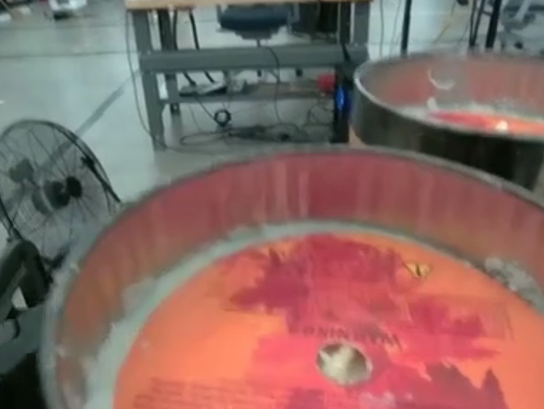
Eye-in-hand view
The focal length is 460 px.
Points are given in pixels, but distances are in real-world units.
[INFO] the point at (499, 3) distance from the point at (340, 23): 87 cm
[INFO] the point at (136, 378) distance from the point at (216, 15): 323 cm
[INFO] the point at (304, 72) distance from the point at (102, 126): 137 cm
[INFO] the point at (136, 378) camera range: 8 cm
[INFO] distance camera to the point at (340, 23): 249 cm
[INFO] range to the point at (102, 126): 298 cm
